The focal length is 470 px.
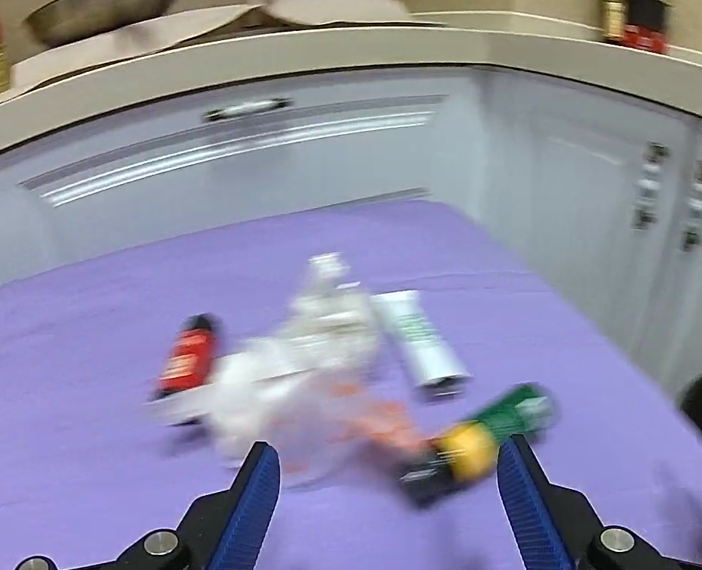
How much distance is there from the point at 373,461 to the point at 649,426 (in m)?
0.136

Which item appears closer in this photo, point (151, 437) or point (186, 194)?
point (151, 437)

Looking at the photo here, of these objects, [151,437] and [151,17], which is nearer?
[151,437]

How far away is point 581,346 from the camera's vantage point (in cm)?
24.1

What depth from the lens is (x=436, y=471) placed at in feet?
0.517

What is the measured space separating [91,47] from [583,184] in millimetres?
790

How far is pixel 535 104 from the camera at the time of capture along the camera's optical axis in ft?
2.128

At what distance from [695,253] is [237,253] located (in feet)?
1.706

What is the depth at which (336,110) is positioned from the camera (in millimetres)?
661

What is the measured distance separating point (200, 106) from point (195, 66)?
0.187 feet

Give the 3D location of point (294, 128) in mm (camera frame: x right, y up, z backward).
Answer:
(-85, 229, -650)

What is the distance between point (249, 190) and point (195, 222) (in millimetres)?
91

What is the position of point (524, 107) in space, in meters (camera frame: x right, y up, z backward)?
(0.270, 0.291, -0.673)

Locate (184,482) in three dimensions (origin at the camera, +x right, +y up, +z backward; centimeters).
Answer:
(-7.5, -8.4, -18.1)

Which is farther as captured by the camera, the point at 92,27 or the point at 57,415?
the point at 92,27

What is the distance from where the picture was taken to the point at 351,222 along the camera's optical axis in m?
0.398

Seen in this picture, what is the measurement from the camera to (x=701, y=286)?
18.04 inches

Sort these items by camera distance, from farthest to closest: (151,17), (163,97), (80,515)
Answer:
(151,17) → (163,97) → (80,515)

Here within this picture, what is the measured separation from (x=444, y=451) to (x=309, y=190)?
1.915ft

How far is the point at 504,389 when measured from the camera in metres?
0.215

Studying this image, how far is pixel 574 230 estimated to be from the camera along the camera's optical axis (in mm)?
651

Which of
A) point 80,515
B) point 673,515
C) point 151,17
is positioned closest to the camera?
point 673,515

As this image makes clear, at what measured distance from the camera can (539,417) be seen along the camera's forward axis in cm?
17.2
